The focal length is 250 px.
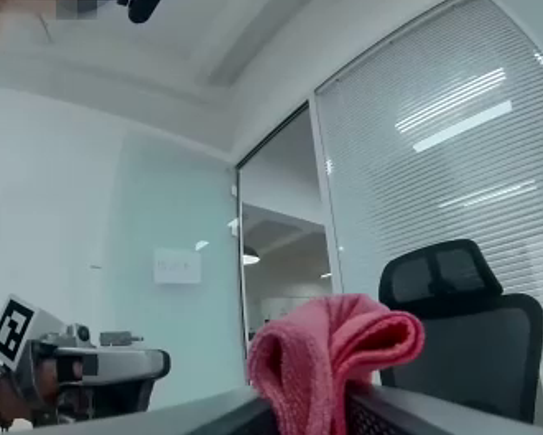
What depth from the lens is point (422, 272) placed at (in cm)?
62.7

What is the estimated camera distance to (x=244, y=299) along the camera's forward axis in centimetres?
175.0

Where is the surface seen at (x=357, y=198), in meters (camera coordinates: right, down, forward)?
(0.385, -0.093, 1.079)

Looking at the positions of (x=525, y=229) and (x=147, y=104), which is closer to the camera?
(x=525, y=229)

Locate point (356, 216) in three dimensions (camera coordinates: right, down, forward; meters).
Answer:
(0.373, -0.010, 1.060)

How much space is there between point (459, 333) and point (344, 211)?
28.29 inches

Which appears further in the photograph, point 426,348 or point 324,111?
point 324,111

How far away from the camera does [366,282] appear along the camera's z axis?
93.9cm

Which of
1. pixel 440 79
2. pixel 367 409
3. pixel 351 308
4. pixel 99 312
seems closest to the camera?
pixel 367 409

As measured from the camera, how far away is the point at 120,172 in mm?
1560

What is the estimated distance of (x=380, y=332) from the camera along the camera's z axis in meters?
0.08

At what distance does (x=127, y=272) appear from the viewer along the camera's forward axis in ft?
4.44

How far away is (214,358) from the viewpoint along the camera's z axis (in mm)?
1436

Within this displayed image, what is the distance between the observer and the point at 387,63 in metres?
1.11

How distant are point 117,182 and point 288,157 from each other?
118.9 centimetres

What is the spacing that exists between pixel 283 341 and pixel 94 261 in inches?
61.63

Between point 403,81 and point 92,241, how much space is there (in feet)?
5.91

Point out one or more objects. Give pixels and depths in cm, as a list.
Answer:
- pink cloth [320,391]: 6.8 cm
